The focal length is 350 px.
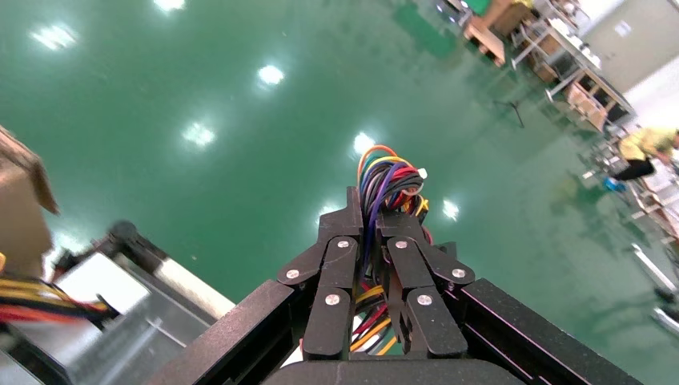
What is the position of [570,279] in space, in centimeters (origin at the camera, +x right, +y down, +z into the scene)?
(201.0, 72.9, 304.3)

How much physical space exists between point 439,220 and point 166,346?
7.554 ft

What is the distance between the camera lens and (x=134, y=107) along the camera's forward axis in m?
1.714

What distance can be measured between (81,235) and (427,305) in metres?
1.572

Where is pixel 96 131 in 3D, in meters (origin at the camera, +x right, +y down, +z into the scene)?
(-1.097, -0.292, 1.547)

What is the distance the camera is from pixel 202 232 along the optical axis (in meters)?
1.558

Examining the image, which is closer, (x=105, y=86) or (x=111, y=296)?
(x=111, y=296)

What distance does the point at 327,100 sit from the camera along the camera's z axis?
2.677 metres

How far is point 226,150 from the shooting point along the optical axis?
1881 mm

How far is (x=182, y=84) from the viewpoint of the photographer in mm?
1966

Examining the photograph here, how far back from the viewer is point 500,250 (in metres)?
2.730

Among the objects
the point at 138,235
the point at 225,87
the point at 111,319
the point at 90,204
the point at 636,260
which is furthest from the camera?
the point at 636,260

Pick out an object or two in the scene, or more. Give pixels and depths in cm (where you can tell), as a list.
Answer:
- pale rail (188, 287): 45.2 cm
- glossy green floor (200, 72)

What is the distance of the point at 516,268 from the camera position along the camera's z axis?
2.710 meters

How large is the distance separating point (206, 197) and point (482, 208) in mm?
2255

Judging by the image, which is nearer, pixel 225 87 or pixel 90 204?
pixel 90 204

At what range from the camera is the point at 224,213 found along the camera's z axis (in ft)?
5.474

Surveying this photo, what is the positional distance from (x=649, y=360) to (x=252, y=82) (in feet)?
12.796
